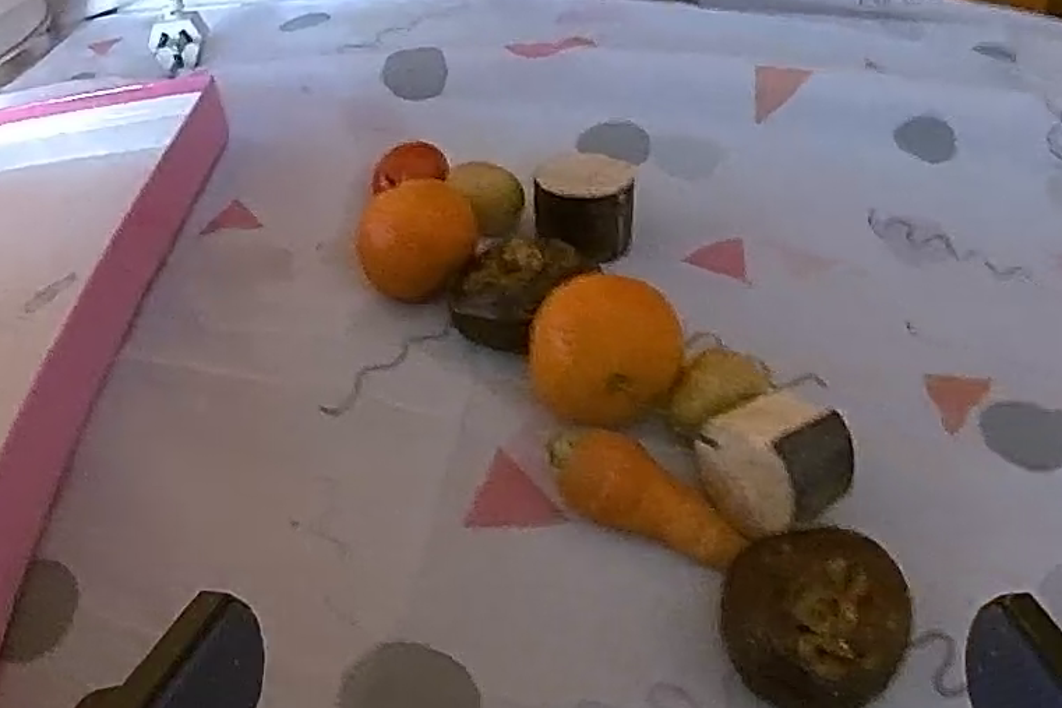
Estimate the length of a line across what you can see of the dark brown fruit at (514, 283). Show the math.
Physical size ≈ 3.6 cm
Edge pixels: (474, 341), (546, 240)
Size in pixels = √((546 - 474)² + (341 - 240)²) = 124 px
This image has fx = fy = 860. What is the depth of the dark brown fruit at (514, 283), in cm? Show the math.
Distance from the camera = focal length × physical size / size in pixels = 860 × 3.6 / 124 = 25.0 cm
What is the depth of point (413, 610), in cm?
18.5
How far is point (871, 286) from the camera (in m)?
0.287
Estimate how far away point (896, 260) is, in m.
0.300
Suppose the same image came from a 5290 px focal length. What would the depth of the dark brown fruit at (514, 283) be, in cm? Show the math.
Distance from the camera = focal length × physical size / size in pixels = 5290 × 3.6 / 124 = 153.6 cm
